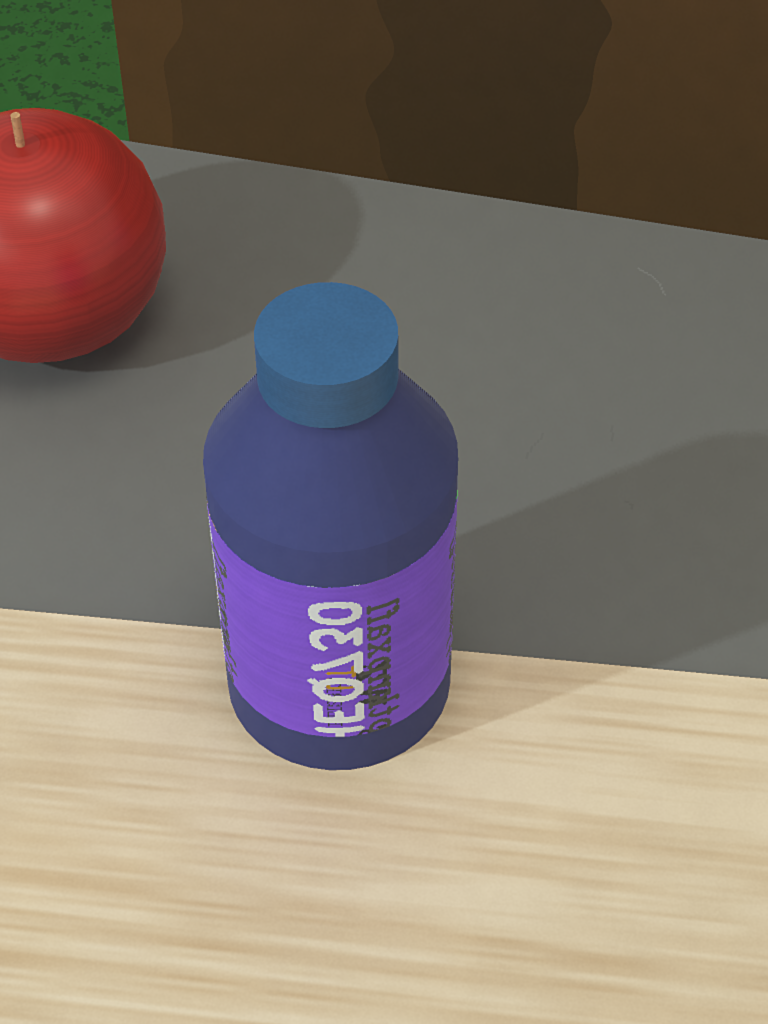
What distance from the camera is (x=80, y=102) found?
1796 mm

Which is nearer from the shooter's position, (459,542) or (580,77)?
(459,542)

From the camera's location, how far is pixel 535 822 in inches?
19.26

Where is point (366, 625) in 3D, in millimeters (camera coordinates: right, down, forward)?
(-4, 25, 454)

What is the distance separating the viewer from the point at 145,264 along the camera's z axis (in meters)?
0.564

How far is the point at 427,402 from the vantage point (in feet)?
1.468

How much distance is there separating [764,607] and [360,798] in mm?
121

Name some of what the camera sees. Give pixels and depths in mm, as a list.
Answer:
- bottle (333, 535): 432 mm

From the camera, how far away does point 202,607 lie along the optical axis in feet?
1.754

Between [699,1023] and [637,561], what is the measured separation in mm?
134

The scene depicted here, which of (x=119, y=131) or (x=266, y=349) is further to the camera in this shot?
(x=119, y=131)

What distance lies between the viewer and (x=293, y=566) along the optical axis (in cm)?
43.8

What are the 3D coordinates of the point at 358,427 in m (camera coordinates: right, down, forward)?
(-0.005, -0.018, 0.426)

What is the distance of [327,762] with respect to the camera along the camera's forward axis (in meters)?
0.496

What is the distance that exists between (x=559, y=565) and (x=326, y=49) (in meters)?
0.402

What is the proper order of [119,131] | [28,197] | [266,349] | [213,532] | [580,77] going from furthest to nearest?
[119,131] > [580,77] > [28,197] > [213,532] > [266,349]

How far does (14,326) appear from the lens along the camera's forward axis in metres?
0.554

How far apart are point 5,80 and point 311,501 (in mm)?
1474
